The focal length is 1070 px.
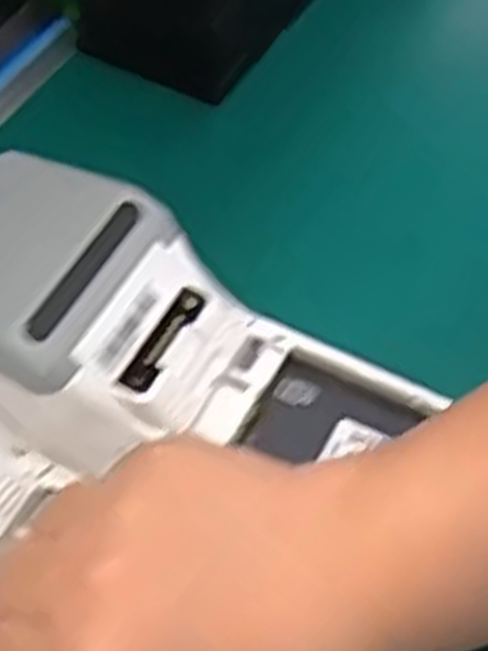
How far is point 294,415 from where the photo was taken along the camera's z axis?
0.367 meters

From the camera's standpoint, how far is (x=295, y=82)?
1.685 feet

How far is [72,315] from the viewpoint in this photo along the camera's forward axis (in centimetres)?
32.5

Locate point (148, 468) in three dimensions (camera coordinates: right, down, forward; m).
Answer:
(-0.024, 0.036, 0.275)

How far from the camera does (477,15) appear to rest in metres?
0.506

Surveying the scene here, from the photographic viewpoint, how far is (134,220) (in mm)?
346

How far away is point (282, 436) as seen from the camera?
36.5cm

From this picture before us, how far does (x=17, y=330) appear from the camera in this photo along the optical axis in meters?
0.319

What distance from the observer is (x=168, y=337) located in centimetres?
34.1

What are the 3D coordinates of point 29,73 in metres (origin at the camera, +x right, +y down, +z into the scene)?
(-0.095, -0.112, 0.472)

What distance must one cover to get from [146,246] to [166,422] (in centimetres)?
5.6

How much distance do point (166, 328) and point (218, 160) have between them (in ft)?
0.627

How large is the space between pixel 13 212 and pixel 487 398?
163 mm

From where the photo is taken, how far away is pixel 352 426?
36.1cm

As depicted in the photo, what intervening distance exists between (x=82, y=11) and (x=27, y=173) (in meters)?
0.143

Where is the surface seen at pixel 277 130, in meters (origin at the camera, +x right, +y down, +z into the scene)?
(0.016, -0.095, 0.517)

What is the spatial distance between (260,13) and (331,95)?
81 millimetres
